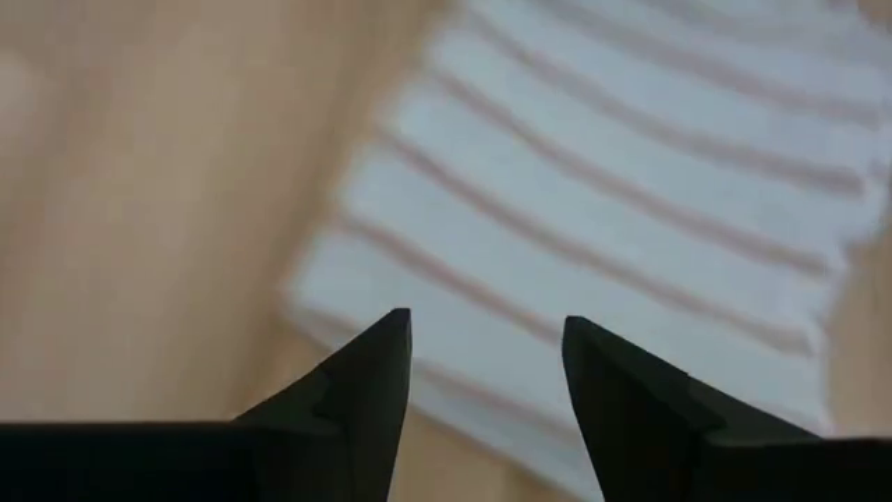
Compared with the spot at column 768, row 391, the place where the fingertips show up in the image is higher.
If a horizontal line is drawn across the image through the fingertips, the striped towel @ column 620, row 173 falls above it.
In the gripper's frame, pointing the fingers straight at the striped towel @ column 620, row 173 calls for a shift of 0.061 m right and 0.021 m up.
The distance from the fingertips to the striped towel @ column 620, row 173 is 0.112 m.
